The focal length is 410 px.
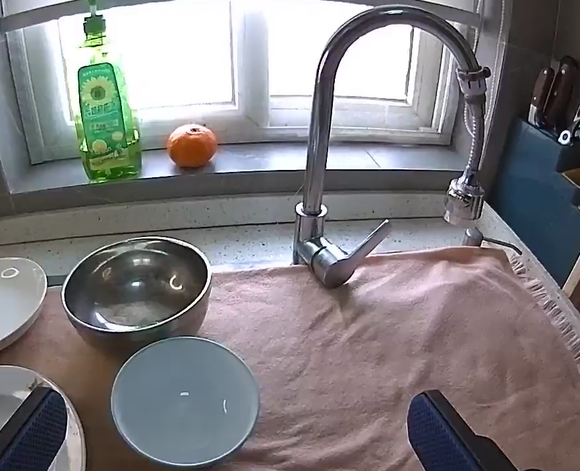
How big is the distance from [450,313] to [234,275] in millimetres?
259

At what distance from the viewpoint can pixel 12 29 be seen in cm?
44.4

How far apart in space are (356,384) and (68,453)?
10.37 inches

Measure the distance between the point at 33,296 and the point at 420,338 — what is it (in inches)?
17.43

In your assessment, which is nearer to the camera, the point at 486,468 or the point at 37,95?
the point at 486,468

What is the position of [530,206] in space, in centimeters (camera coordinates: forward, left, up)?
(58.7, -39.7, 5.6)

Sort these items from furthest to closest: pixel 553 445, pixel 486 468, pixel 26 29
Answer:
1. pixel 26 29
2. pixel 553 445
3. pixel 486 468

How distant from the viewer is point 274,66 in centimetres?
66.9

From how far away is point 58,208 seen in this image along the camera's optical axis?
0.565 metres

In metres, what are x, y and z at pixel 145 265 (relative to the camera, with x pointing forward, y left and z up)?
(0.405, 0.149, -0.030)

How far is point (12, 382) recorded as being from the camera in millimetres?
293

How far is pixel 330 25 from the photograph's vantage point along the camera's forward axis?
65.6 cm

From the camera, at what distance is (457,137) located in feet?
2.413

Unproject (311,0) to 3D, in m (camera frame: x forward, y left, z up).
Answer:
(0.535, -0.042, 0.350)

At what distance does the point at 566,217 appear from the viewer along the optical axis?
0.507 meters

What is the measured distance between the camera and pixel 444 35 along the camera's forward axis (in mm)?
358

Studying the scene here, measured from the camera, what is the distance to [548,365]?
0.388 metres

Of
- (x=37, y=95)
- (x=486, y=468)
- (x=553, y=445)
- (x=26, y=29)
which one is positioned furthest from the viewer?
(x=37, y=95)

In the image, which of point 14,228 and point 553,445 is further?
point 14,228

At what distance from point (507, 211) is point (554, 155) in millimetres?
148

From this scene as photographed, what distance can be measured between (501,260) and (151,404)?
19.63 inches

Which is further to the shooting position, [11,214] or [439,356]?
[11,214]

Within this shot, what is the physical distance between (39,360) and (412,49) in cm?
79.6
